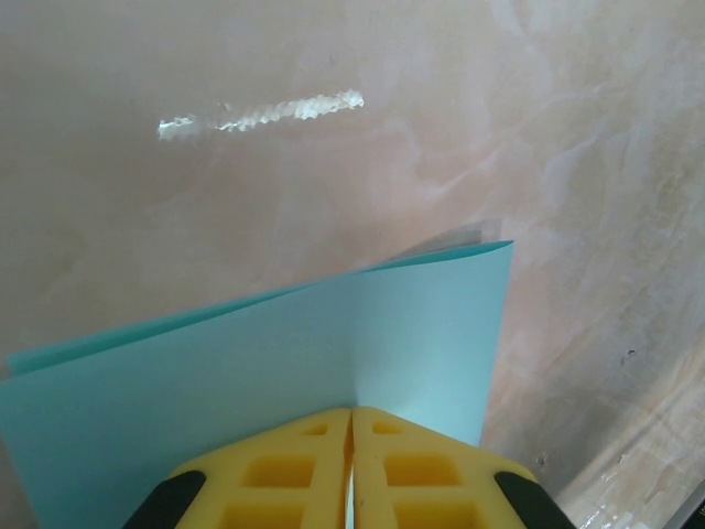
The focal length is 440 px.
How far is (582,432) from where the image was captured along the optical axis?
17.0 centimetres

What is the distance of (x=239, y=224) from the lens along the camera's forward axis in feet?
0.215

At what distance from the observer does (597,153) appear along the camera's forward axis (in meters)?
0.113

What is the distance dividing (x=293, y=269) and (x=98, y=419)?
0.037 metres

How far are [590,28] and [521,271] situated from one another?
0.057m

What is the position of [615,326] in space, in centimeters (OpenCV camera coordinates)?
(9.7, 2.1, 15.4)

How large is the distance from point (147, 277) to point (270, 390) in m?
0.031

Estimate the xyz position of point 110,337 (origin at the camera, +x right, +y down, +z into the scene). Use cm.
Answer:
(-3.3, 1.0, 6.0)

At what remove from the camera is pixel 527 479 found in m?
0.061

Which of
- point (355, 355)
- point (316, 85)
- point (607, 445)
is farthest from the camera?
point (607, 445)

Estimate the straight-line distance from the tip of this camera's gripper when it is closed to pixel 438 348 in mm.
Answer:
27

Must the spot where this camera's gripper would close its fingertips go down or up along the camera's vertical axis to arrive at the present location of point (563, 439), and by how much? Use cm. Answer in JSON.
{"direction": "down", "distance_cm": 3.0}

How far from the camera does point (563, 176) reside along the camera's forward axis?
10.8cm

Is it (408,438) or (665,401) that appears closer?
(408,438)

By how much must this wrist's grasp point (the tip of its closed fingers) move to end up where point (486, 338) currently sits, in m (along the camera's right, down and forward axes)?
(0.035, -0.016, 0.016)

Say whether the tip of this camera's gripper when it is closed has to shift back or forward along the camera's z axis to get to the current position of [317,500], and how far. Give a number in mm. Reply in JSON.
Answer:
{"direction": "back", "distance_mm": 37}

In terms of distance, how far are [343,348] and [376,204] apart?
2.8 cm

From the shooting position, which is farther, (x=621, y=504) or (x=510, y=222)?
(x=621, y=504)

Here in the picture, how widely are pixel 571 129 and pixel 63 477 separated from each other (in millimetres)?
122

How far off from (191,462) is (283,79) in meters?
0.060

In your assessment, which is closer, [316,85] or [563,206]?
[316,85]

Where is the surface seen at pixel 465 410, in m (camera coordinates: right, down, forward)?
(0.032, 0.038, 0.115)

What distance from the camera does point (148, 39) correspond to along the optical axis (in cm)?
5.2

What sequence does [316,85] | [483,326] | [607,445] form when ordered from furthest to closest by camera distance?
[607,445], [483,326], [316,85]

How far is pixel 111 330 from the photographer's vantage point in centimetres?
6.0

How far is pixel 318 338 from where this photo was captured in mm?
80

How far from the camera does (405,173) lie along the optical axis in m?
0.080
